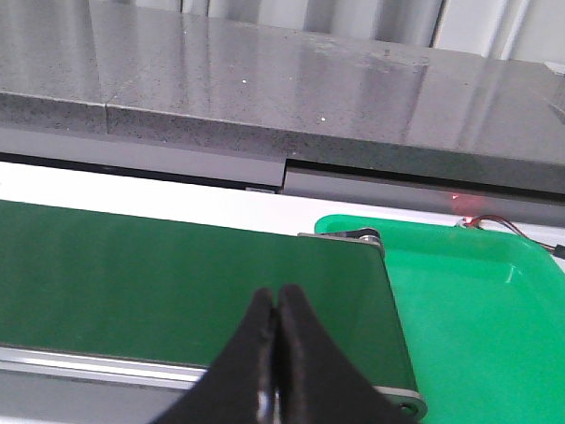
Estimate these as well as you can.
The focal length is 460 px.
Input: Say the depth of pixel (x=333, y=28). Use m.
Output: 1.076
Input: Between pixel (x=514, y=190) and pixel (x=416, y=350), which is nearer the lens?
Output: pixel (x=416, y=350)
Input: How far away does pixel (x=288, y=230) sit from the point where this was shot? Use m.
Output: 0.548
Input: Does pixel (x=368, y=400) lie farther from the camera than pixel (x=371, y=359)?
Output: no
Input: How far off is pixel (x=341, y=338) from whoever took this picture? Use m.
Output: 0.321
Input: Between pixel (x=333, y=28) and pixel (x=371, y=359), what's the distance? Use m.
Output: 0.933
